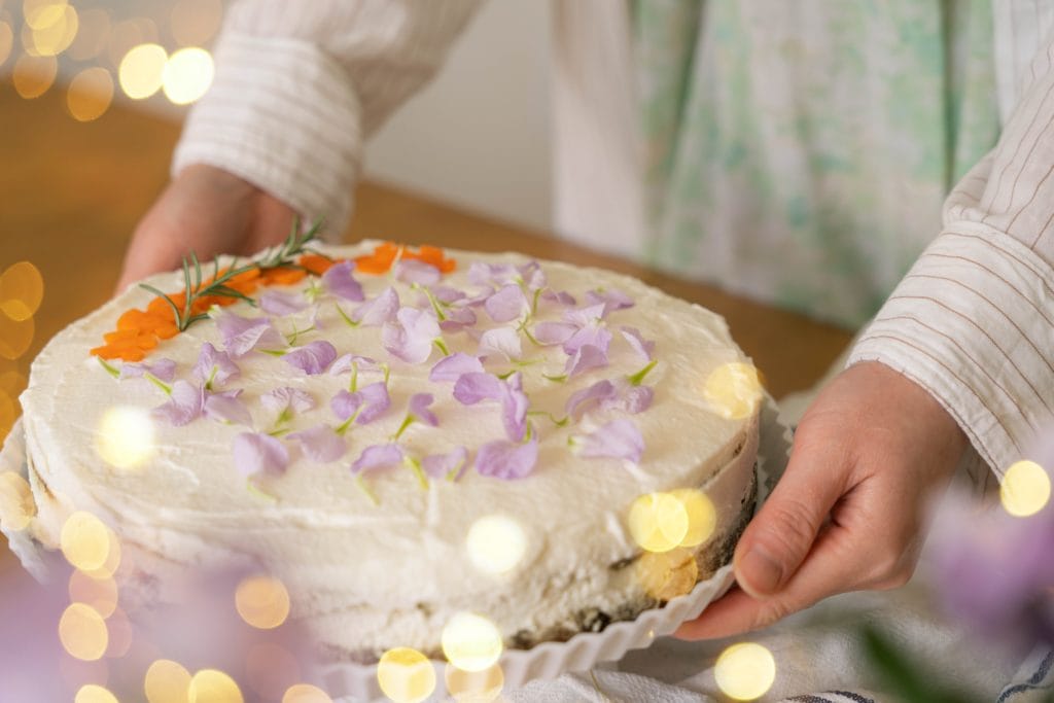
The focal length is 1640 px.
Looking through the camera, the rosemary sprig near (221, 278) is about 599 millimetres away.
